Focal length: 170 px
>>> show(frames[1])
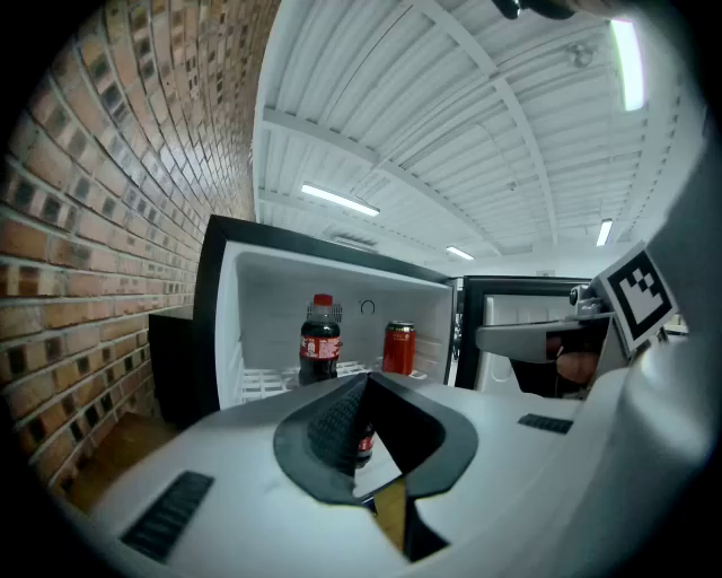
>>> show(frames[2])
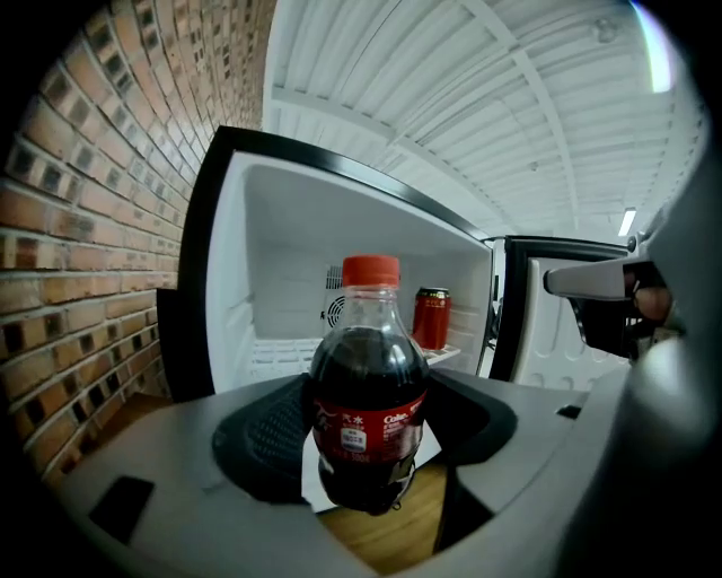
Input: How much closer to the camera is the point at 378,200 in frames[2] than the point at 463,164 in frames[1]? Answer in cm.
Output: 136.7 centimetres
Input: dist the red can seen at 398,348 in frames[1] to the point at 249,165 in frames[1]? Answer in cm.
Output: ~188.6 centimetres
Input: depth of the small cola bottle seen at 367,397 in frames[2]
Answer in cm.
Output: ~7.3 centimetres
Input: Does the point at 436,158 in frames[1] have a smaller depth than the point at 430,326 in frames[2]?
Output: no
